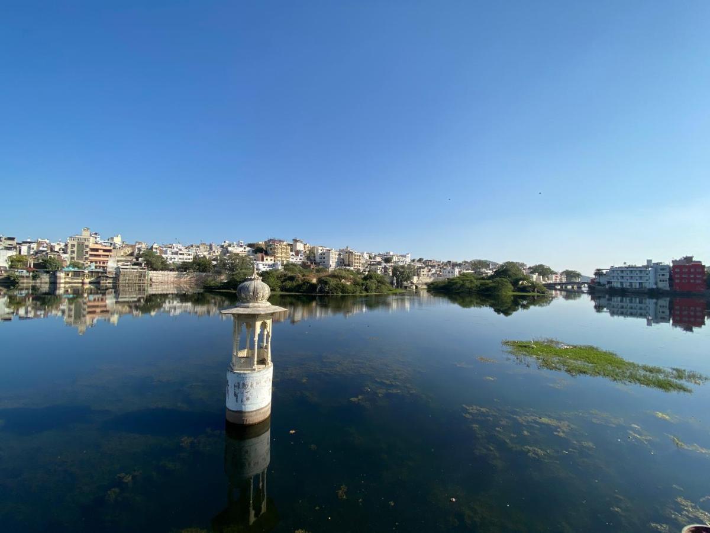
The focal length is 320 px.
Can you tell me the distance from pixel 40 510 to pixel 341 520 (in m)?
5.74

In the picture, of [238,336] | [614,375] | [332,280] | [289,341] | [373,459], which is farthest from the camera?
[332,280]

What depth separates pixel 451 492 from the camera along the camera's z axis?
6.88 m

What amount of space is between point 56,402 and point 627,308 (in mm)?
64339

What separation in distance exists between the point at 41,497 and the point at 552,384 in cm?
1666

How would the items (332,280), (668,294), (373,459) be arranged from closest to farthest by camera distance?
(373,459) → (332,280) → (668,294)

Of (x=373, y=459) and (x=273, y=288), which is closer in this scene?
(x=373, y=459)

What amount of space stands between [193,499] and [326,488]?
8.85ft

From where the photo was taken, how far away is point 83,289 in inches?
2090

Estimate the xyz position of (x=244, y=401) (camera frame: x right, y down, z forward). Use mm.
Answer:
(-3129, 3796, 9039)

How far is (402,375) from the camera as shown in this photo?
48.8ft

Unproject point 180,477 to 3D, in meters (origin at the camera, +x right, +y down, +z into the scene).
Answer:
(-3.89, 4.69, 7.15)

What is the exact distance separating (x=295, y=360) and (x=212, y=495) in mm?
10234

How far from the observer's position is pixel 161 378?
13.4 metres

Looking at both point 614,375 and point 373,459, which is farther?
point 614,375

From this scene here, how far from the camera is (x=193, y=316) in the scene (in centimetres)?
3062

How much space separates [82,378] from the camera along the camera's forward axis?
13.2 metres

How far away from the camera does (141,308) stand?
3488cm

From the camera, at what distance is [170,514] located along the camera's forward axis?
6.03 metres

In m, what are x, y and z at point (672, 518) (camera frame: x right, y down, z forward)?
(6.25, 4.96, 6.31)

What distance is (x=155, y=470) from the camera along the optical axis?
7.32 m

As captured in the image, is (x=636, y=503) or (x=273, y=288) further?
(x=273, y=288)

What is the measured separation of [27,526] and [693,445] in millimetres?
15836
